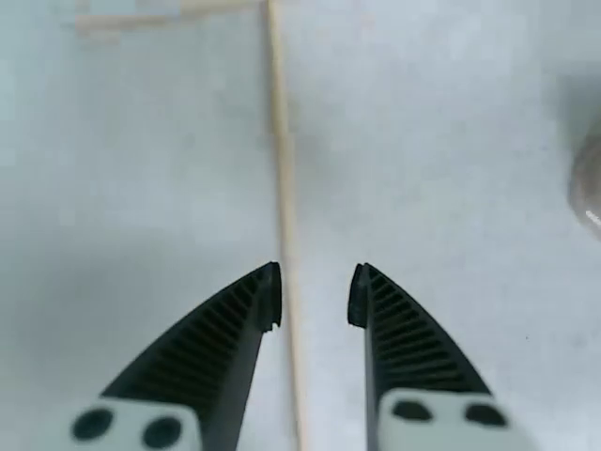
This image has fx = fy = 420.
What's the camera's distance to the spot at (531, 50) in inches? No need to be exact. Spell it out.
seven inches

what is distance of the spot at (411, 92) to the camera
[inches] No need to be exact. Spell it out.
seven inches

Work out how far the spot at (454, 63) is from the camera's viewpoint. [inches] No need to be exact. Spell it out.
seven inches

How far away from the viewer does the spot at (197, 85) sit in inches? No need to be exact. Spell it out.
seven inches

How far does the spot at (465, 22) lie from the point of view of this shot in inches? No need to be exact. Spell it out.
seven inches

